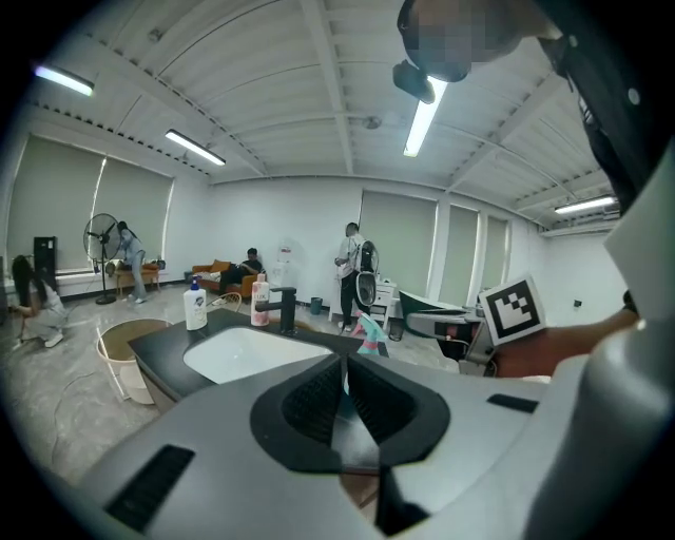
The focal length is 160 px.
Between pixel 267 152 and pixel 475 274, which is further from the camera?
pixel 475 274

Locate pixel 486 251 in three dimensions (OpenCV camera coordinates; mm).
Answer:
(3018, -406, 2576)

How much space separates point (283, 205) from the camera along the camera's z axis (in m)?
2.992

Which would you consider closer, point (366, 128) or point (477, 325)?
point (477, 325)

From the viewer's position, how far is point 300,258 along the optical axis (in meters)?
3.026

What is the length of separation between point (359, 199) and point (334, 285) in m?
1.658

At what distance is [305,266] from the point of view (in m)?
3.025

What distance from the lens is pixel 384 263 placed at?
9.606 ft

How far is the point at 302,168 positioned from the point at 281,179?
0.561m

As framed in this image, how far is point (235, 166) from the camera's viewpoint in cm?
275.7

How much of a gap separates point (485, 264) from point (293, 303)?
3785mm

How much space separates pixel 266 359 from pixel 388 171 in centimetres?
313.5

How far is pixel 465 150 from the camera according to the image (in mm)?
1532

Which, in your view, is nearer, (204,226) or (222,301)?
(222,301)

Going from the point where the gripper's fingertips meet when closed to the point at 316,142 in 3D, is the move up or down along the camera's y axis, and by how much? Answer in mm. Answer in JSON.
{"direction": "up", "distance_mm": 2044}

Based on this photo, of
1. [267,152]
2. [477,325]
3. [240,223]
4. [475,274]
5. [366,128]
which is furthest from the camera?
[240,223]

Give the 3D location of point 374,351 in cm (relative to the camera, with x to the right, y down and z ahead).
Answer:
(7.7, 17.6, 32.1)

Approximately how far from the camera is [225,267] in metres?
3.064

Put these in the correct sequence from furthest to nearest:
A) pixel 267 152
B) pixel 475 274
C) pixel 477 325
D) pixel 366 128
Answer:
pixel 475 274 → pixel 267 152 → pixel 366 128 → pixel 477 325

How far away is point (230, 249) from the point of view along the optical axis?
126.15 inches

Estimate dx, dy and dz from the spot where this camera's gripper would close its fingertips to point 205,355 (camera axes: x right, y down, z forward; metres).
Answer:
(-0.399, 0.193, 0.238)

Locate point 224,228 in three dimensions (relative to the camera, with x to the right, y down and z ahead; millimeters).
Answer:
(-2709, -1009, 3194)

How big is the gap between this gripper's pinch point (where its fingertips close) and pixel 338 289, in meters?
2.433

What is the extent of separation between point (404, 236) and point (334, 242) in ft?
4.327

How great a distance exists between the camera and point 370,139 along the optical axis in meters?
1.864

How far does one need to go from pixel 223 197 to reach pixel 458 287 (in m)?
5.619

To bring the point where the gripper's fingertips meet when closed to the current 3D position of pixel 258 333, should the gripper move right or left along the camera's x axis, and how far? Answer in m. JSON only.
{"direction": "left", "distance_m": 0.319}
